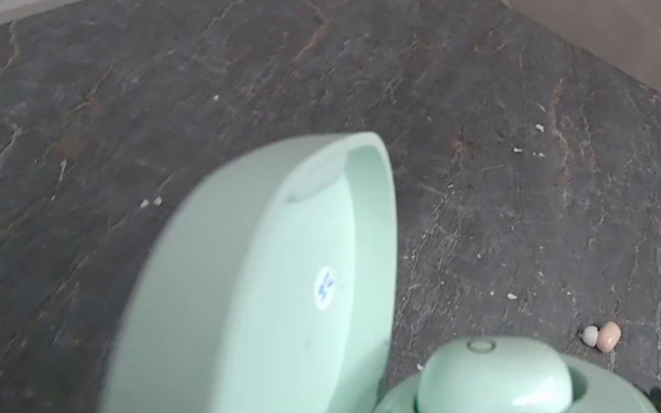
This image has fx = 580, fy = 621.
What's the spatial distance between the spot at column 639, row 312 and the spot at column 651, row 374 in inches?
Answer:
1.9 inches.
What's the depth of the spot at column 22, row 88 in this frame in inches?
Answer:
19.7 inches.
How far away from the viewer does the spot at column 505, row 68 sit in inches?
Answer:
23.6 inches.
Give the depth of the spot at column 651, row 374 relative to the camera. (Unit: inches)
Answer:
14.9 inches.
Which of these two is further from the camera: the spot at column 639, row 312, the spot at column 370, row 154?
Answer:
The spot at column 639, row 312.
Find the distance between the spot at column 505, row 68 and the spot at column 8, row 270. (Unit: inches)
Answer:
17.2 inches.
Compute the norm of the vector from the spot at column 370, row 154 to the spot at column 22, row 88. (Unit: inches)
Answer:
18.3 inches.
